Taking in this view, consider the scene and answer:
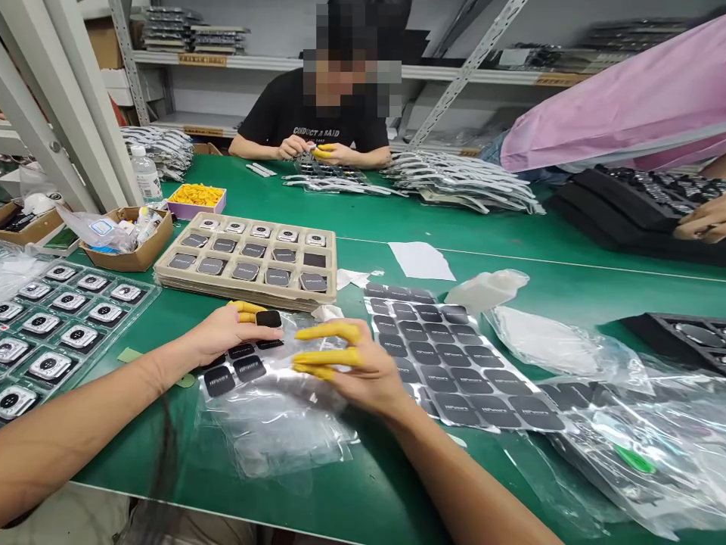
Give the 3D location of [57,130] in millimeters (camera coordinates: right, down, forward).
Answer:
(-489, -345, 238)

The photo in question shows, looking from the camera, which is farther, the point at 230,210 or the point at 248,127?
the point at 248,127

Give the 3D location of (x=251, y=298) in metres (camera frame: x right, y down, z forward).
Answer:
(-0.163, 0.057, 0.366)

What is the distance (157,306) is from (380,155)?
1.004m

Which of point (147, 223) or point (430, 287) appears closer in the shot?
point (147, 223)

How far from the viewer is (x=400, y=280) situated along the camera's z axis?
1.942 ft

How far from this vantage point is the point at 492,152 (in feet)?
4.077

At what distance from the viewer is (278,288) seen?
364 millimetres

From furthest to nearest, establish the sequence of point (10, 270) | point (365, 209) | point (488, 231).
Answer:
point (488, 231), point (365, 209), point (10, 270)

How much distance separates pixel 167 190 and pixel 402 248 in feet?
2.391

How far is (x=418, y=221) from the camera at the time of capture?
0.849 metres

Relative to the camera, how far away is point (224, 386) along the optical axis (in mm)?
242

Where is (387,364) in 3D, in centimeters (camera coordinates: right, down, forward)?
(2.2, 12.3, 28.5)

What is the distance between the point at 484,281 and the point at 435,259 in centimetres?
15.6

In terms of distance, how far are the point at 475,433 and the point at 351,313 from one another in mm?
230

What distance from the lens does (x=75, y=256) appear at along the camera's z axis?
0.290 meters

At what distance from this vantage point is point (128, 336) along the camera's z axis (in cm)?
25.4

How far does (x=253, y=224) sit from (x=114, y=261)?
0.935 ft

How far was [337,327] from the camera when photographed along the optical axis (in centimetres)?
29.0

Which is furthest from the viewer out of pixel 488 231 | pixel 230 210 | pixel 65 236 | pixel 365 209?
pixel 488 231

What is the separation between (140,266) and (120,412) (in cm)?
30.0

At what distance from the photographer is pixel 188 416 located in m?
0.230

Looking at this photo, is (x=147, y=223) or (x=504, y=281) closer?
(x=147, y=223)
